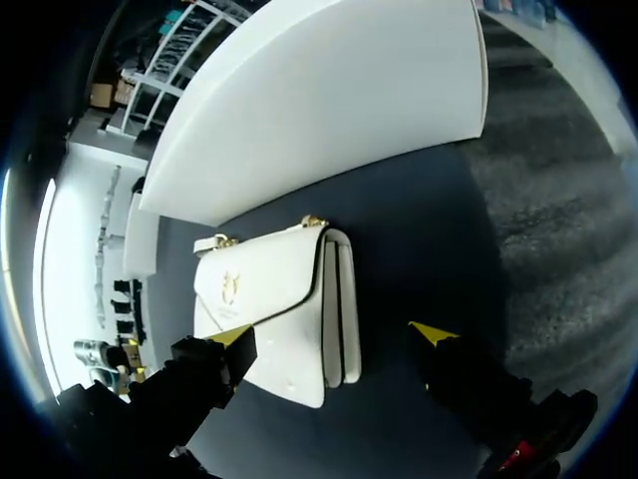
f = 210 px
quick q: the point at (332, 300) farther from cam than the point at (178, 278)? Reply YES or NO.
NO

does the camera sit more than 250 millimetres from the point at (409, 238)
Reply YES or NO.
NO

Which is more close to camera, the point at (467, 194) or the point at (213, 287)?
The point at (467, 194)

Find the distance between the point at (409, 406) and the camera. I need it in mm. Roughly is fine.
Roughly 132 millimetres

